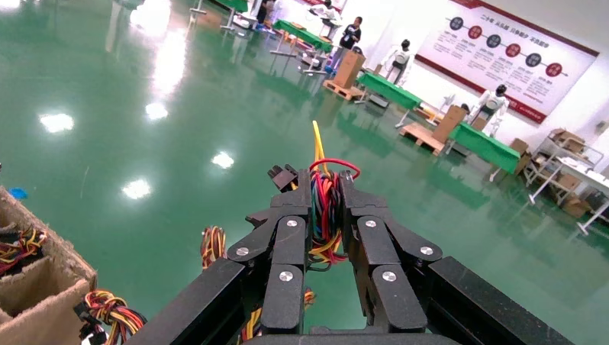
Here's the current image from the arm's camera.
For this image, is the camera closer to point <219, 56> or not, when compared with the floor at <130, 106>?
No
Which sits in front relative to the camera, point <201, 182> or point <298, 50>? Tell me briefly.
Point <201, 182> is nearer.
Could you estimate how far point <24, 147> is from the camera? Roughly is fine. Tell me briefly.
Roughly 2.1 m from the viewpoint.
